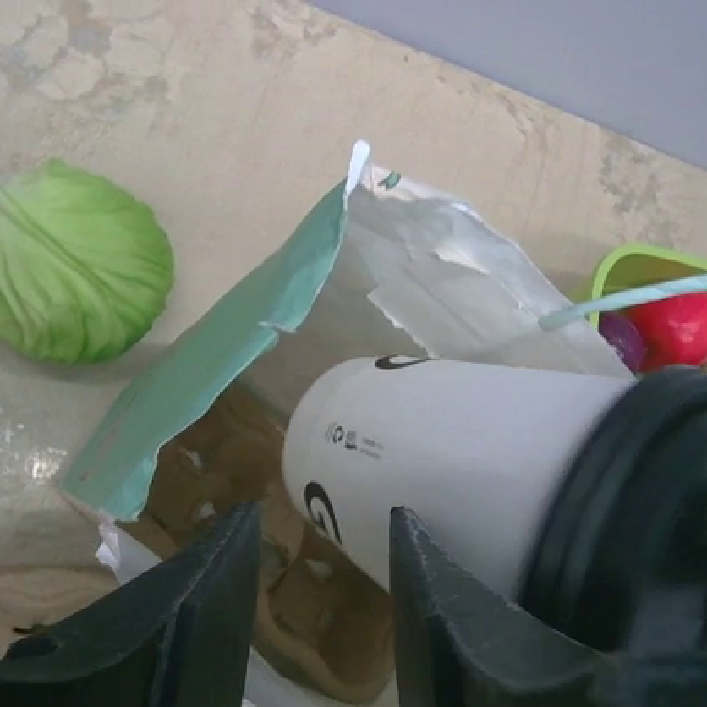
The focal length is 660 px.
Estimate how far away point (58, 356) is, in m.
0.322
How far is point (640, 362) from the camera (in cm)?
51.5
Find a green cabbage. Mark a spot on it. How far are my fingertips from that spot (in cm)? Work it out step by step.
Where the fingertips would meet: at (322, 520), depth ≈ 14.8 cm
Green cabbage: at (65, 257), depth ≈ 29.9 cm
Forward = object depth − fingertip depth = 29.9 − 14.8 = 15.1 cm
Right of the fingertips ≈ -12.6 cm
Down from the fingertips ≈ -9.4 cm
Straight-line distance = √(forward² + right² + down²) = √(15.1² + (-12.6)² + (-9.4)²) = 21.8 cm
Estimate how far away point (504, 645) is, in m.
0.075
